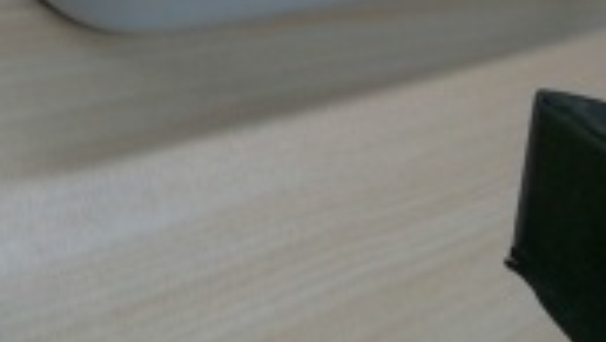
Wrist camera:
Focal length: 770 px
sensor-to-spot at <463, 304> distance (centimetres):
21.9
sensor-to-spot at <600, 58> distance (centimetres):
33.0
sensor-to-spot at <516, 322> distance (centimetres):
22.8
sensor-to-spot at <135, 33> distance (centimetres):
18.7
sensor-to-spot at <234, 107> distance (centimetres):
19.8
